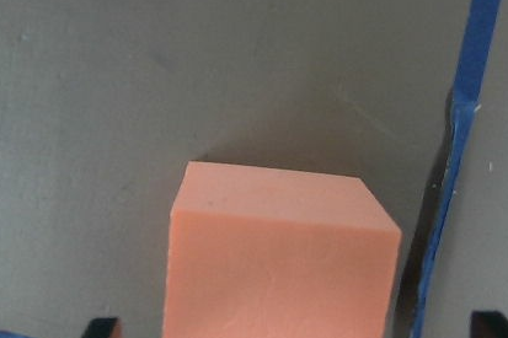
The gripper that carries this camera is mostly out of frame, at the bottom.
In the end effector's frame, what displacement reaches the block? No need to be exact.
0.00 metres to the left, 0.01 metres up and 0.01 metres back from the fingertips.
